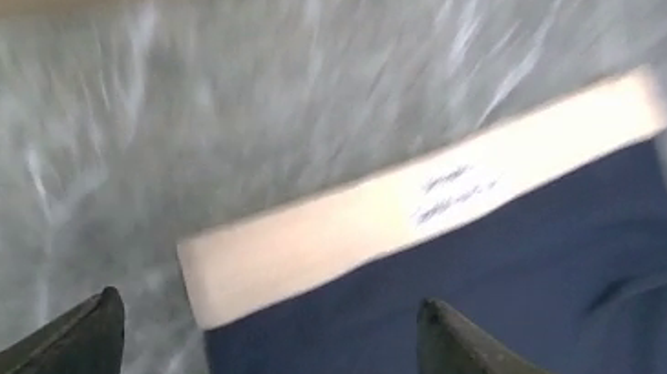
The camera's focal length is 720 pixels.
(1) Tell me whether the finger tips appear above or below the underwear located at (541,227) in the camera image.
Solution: below
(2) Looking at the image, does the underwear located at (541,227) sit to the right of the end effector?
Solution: yep
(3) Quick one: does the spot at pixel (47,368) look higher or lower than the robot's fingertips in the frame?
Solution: lower
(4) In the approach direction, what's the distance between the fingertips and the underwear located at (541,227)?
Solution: 150 mm
